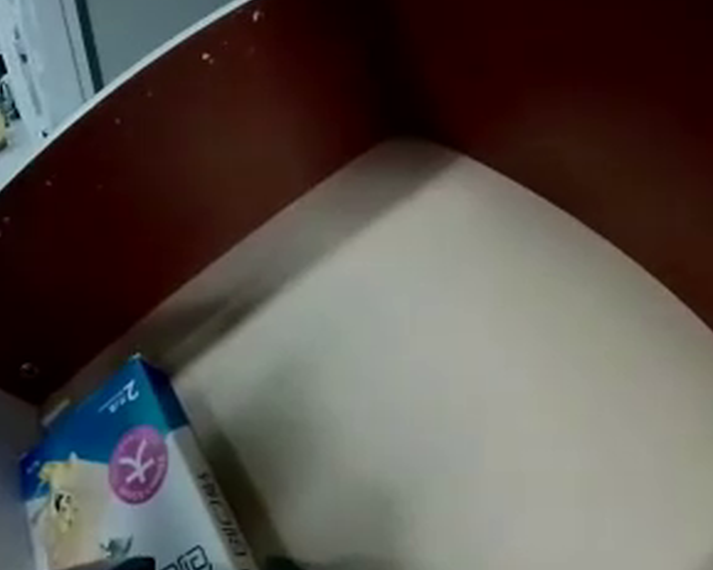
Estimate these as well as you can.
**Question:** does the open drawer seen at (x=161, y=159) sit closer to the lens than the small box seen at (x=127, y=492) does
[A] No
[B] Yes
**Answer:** A

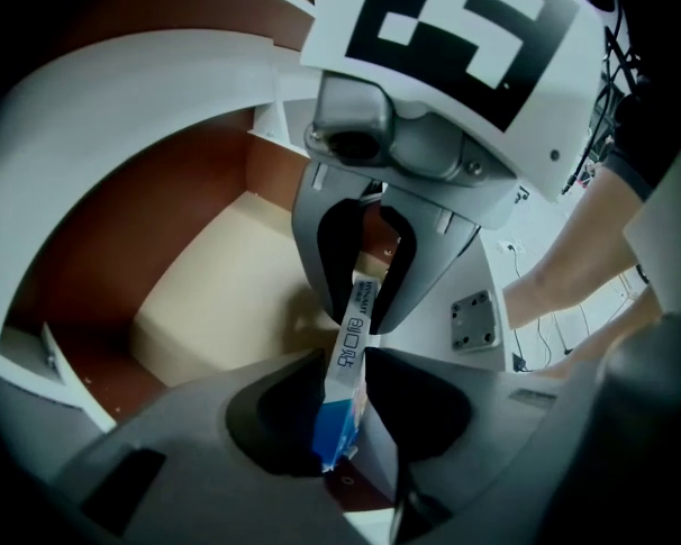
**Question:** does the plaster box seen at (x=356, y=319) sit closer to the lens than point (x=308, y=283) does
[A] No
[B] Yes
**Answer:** B

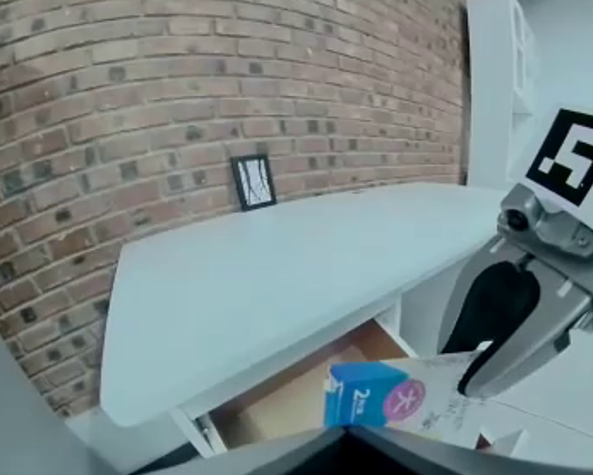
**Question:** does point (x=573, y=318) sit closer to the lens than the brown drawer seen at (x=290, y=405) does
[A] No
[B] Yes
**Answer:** B

